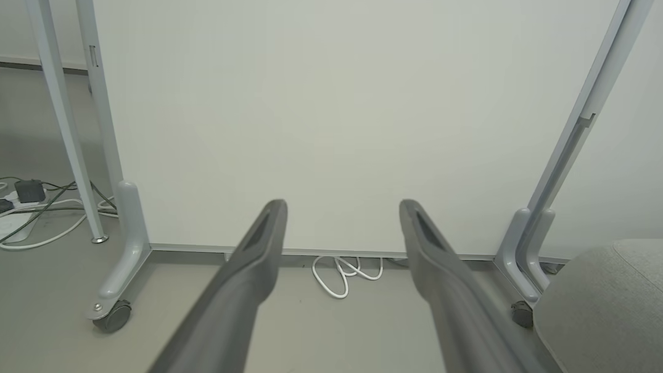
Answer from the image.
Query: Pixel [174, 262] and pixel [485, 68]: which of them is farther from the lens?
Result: Pixel [174, 262].
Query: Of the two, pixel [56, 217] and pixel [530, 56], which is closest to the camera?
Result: Pixel [530, 56].
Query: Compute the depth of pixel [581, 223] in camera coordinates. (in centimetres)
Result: Roughly 80.0 centimeters.
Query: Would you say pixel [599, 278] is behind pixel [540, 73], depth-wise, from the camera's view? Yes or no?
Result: No.
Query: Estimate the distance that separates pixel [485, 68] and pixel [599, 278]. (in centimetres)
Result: Roughly 43.6 centimeters.
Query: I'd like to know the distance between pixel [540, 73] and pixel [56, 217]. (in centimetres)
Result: Roughly 134.2 centimeters.
